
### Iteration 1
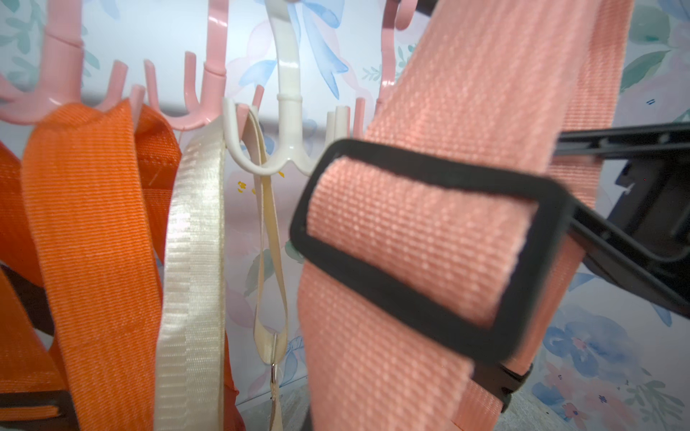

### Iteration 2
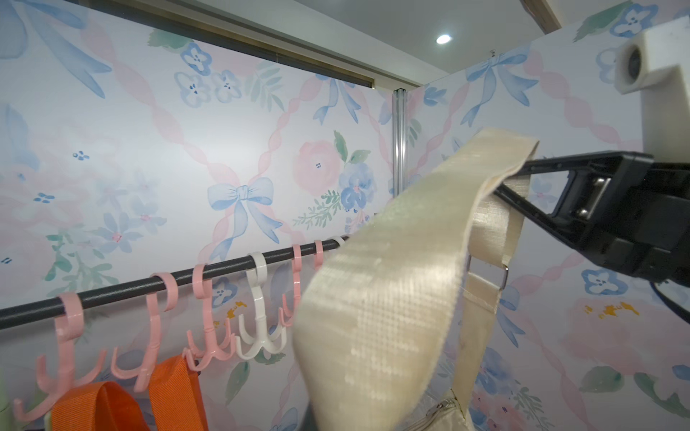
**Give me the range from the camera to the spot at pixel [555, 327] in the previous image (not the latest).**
55.7 cm.

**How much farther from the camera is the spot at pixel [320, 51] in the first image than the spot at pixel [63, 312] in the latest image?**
15.7 cm.

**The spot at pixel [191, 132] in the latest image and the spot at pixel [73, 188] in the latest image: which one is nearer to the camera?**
The spot at pixel [73, 188] in the latest image.

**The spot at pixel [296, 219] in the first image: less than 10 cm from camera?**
Yes.

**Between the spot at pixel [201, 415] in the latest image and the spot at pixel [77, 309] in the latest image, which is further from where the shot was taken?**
The spot at pixel [77, 309] in the latest image.

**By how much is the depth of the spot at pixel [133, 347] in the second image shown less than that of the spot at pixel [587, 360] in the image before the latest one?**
8.3 cm.

